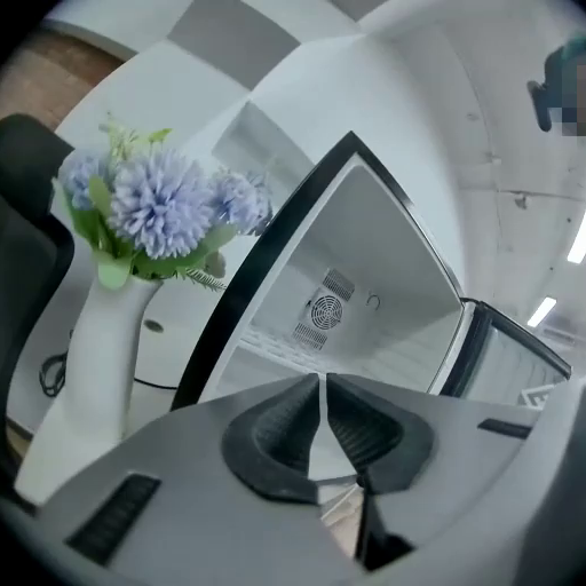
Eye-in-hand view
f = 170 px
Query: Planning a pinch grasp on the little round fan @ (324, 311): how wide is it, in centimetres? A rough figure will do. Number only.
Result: 8
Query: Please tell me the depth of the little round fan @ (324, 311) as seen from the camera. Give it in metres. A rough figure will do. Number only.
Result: 0.40
